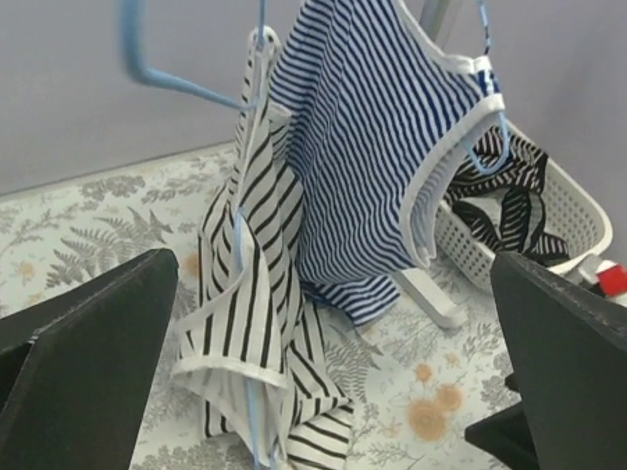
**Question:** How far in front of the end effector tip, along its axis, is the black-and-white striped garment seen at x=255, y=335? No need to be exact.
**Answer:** 5in

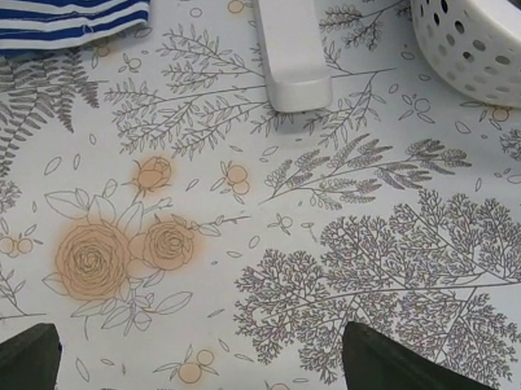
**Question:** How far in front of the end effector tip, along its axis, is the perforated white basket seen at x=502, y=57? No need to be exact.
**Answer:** 5in

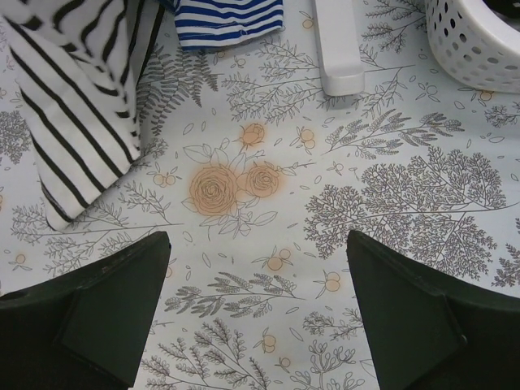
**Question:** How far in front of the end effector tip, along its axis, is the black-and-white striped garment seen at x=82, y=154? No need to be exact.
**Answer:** 4in

